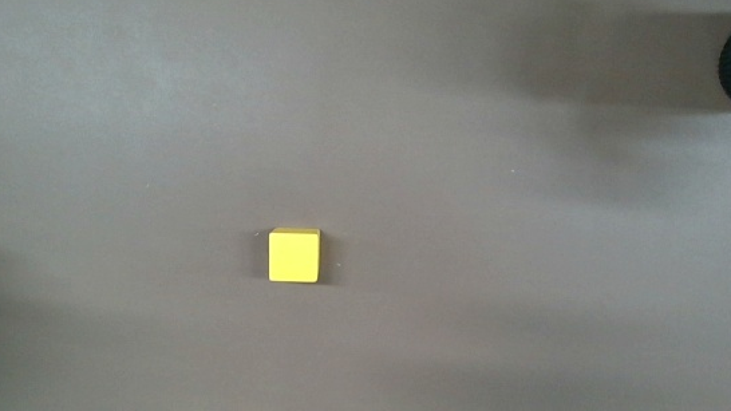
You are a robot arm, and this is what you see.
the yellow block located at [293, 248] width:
5.0 centimetres
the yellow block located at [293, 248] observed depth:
52.4 centimetres
